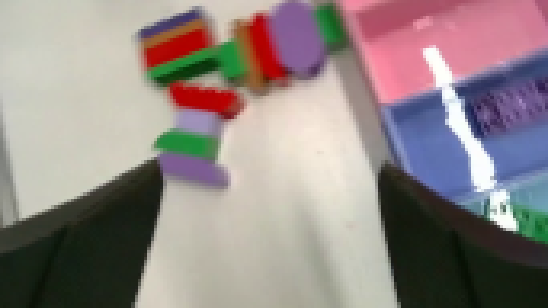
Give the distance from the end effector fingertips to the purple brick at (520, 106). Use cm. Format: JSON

{"result_cm": 25.3}

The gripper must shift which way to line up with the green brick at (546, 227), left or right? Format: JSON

{"result": "right"}

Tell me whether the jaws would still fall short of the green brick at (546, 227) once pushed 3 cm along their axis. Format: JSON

{"result": true}

